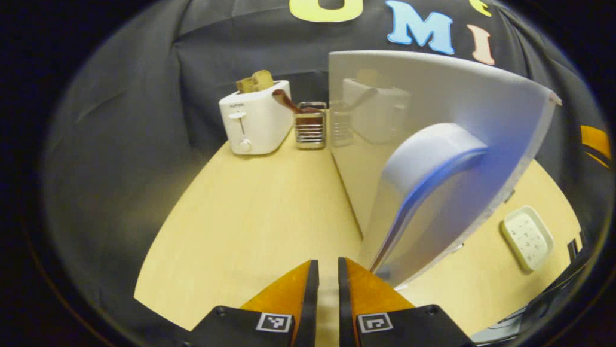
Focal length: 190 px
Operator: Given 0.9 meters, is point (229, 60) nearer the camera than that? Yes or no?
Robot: yes
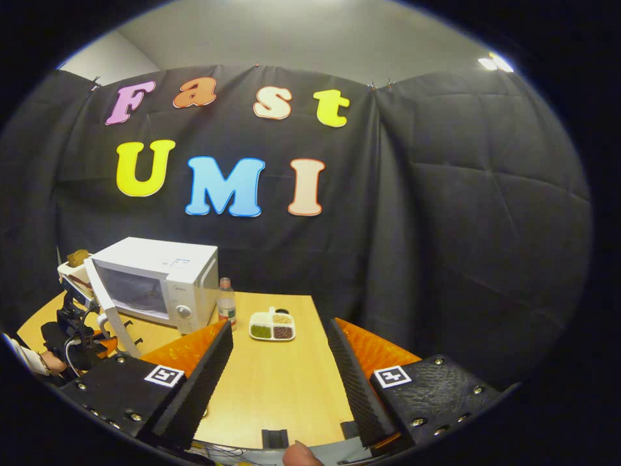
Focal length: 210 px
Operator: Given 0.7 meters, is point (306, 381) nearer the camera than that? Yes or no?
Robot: yes
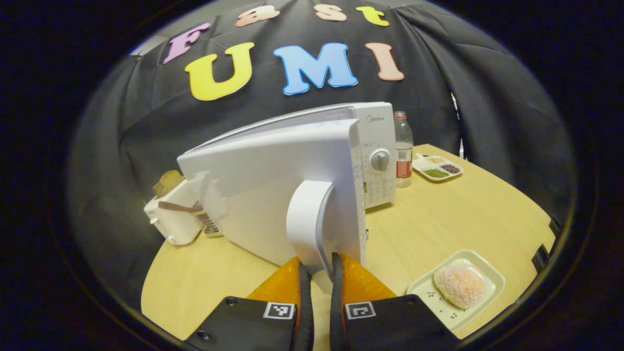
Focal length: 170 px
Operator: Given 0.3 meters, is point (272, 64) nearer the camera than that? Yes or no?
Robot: no
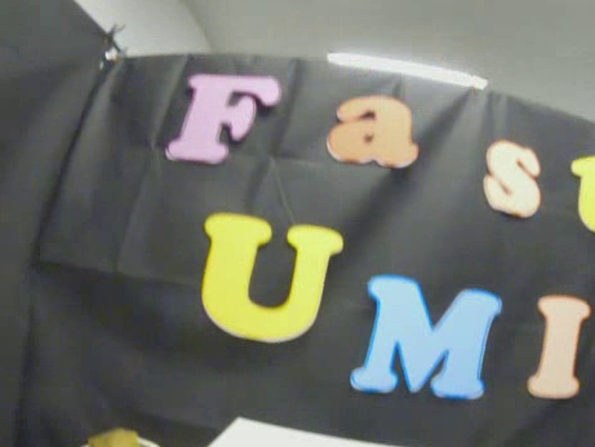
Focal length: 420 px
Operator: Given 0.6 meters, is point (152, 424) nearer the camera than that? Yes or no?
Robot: no
